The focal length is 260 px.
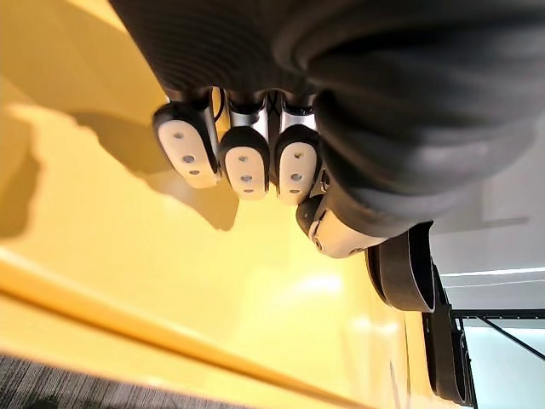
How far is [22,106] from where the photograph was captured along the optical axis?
0.268 feet

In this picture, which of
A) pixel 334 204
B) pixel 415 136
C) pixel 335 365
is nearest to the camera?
pixel 415 136

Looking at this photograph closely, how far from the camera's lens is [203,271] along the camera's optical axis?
0.390 ft

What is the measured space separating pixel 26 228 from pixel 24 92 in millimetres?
46

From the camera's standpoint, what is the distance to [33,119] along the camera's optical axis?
8.3 cm

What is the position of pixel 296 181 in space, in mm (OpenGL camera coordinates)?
(7, 13, -107)

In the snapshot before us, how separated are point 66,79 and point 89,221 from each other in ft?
0.19

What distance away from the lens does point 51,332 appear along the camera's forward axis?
0.07 metres

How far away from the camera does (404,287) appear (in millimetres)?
260

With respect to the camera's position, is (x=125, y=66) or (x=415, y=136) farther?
(x=125, y=66)

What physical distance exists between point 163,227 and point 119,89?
65 mm

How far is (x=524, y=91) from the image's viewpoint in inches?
1.64

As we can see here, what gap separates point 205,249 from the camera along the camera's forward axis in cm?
12.2

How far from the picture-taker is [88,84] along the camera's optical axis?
0.346 feet

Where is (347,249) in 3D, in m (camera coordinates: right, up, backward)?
(0.026, -0.015, -0.099)

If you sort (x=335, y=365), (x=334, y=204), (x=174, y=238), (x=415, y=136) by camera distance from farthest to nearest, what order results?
(x=335, y=365), (x=174, y=238), (x=334, y=204), (x=415, y=136)

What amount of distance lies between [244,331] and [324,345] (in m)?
0.09

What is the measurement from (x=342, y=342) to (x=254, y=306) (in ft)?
0.37

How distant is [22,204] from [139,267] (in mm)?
39

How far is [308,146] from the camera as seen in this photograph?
0.09 meters

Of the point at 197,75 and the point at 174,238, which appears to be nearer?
the point at 197,75

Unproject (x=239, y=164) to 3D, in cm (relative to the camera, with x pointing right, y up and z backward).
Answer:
(-1.6, 1.8, -10.1)

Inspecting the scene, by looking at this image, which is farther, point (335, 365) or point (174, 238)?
point (335, 365)
